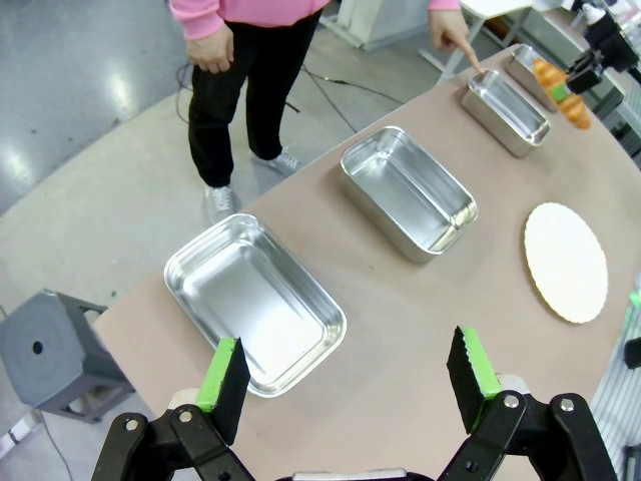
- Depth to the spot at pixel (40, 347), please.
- Around 28.5 inches.
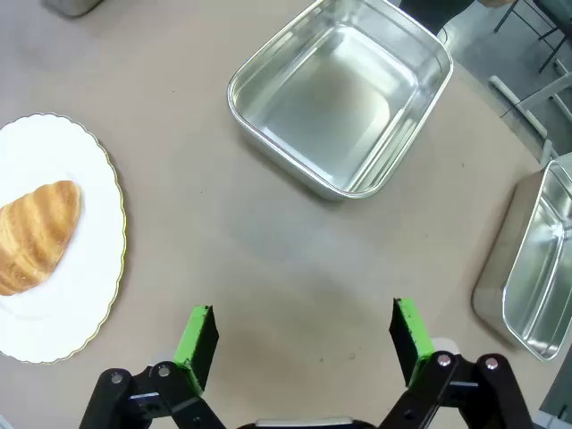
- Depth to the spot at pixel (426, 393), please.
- Around 3.2 inches.
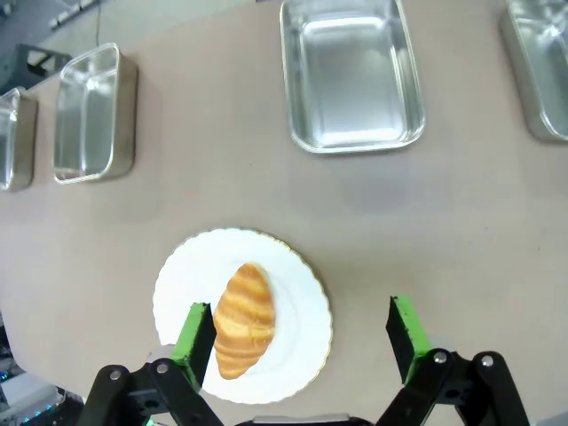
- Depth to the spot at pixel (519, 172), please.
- Around 11.5 inches.
